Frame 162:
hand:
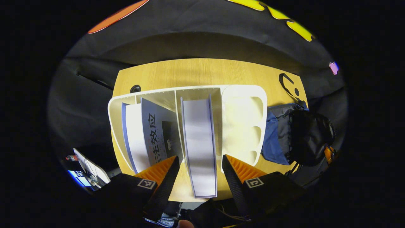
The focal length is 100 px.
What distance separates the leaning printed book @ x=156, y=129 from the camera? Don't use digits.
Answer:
Fourteen centimetres
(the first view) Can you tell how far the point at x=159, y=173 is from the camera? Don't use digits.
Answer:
Nine centimetres
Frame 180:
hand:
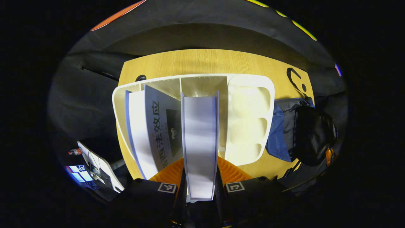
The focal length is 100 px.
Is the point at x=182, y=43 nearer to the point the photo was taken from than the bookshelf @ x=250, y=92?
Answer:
Nope
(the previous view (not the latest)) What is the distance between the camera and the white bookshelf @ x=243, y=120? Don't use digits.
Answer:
Eighteen centimetres
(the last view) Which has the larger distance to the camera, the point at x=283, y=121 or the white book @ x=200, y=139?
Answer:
The point at x=283, y=121
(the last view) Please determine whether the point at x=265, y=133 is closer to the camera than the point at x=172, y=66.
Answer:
Yep
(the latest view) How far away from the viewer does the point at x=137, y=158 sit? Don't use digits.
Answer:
Eleven centimetres
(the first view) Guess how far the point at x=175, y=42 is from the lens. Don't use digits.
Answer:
Twenty-four centimetres
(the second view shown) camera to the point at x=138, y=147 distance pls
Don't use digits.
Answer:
Eleven centimetres
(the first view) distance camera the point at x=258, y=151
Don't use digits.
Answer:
Nineteen centimetres
